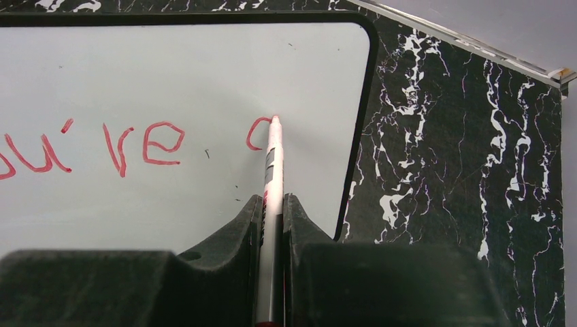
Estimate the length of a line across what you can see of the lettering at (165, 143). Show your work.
Actual size ≈ 2.1 cm
Edges: (144, 140), (179, 146)
Size in the image = √((179 − 144)² + (146 − 140)²) = 36 px
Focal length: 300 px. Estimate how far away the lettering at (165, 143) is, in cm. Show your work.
Distance from the camera = focal length × actual size / size in the image = 300 × 2.1 / 36 = 17.5 cm
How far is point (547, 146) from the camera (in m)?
0.42
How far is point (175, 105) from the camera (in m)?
0.17
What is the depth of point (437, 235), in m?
0.35
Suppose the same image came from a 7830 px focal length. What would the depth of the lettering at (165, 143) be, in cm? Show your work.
Distance from the camera = focal length × actual size / size in the image = 7830 × 2.1 / 36 = 456.8 cm
